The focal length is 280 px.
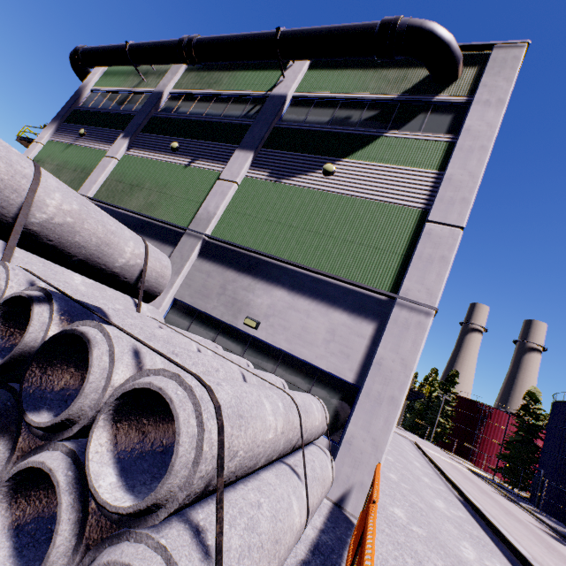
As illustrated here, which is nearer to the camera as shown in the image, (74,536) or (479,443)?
(74,536)

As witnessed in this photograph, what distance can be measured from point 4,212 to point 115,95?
1750cm

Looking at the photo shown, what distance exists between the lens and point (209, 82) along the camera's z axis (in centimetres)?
1502

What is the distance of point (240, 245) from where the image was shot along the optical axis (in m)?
9.83

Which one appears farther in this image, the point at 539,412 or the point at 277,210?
the point at 539,412

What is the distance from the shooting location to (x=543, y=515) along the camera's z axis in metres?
26.8

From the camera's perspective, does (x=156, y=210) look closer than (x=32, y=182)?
No

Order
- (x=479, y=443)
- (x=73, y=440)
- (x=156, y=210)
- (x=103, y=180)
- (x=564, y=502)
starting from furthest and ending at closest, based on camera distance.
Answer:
(x=479, y=443)
(x=564, y=502)
(x=103, y=180)
(x=156, y=210)
(x=73, y=440)

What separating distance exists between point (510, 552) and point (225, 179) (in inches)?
673

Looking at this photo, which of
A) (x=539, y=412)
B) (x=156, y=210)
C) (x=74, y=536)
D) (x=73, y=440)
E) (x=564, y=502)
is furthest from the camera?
(x=539, y=412)

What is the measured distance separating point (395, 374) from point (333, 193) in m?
6.15

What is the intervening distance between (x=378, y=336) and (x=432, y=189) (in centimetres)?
490

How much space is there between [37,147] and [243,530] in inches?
956

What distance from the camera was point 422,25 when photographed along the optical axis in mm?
9250

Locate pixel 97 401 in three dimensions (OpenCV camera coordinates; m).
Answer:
(-1.58, 1.01, 2.41)

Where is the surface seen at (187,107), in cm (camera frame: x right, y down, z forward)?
(-508, -930, 1499)

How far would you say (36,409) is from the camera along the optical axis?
2.56 m

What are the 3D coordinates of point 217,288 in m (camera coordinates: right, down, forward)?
(-2.24, 0.20, 9.74)

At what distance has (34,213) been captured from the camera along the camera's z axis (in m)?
5.77

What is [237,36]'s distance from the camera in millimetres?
12484

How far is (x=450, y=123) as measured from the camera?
9578mm

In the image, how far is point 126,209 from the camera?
12586 millimetres

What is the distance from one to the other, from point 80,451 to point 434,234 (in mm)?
8592
